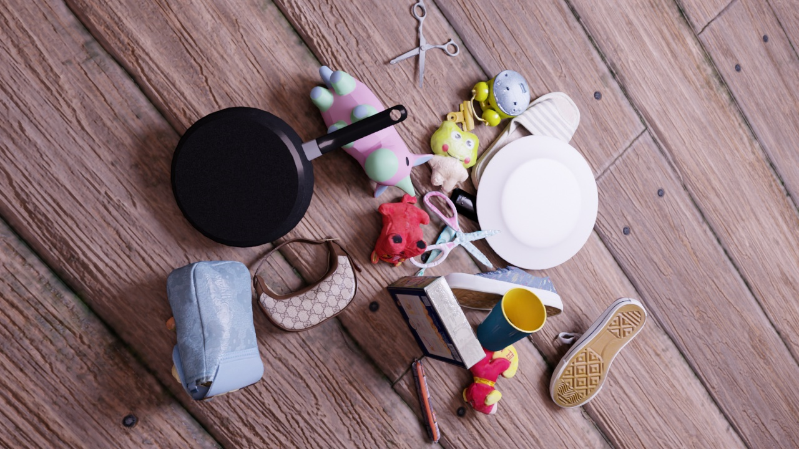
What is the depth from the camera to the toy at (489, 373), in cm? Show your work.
Opposite edges: (511, 345), (477, 410)
Real size across the view ≈ 12.9 cm
Size in pixels = sqrt((511 - 477)^2 + (410 - 345)^2) = 73 px
Focal length ≈ 570 px
Distance from the camera = focal length * real size / size in pixels = 570 * 12.9 / 73 = 100.7 cm
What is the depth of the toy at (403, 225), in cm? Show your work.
Opposite edges: (404, 194), (404, 261)
Real size across the view ≈ 11.1 cm
Size in pixels = 261 - 194 = 67 px
Distance from the camera = focal length * real size / size in pixels = 570 * 11.1 / 67 = 94.4 cm
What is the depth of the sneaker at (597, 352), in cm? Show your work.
Opposite edges: (633, 298), (559, 406)
Real size across the view ≈ 24.3 cm
Size in pixels = sqrt((633 - 559)^2 + (406 - 298)^2) = 131 px
Distance from the camera = focal length * real size / size in pixels = 570 * 24.3 / 131 = 105.7 cm
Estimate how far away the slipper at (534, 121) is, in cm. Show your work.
Opposite edges: (471, 170), (580, 115)
Real size across the view ≈ 22.4 cm
Size in pixels = sqrt((580 - 471)^2 + (170 - 115)^2) = 122 px
Distance from the camera = focal length * real size / size in pixels = 570 * 22.4 / 122 = 104.7 cm
